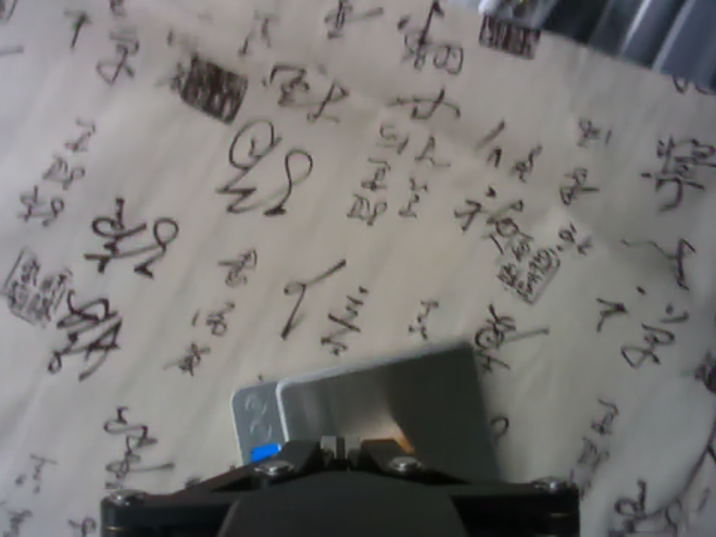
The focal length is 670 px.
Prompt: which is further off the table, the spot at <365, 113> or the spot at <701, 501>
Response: spot at <365, 113>

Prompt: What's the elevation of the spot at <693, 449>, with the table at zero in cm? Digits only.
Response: 0.0

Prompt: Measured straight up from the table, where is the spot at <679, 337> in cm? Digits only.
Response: 1.6

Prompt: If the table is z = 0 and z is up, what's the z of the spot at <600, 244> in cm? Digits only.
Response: 2.2

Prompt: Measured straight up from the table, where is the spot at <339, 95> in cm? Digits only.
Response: 2.7

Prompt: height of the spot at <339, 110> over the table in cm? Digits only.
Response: 1.9

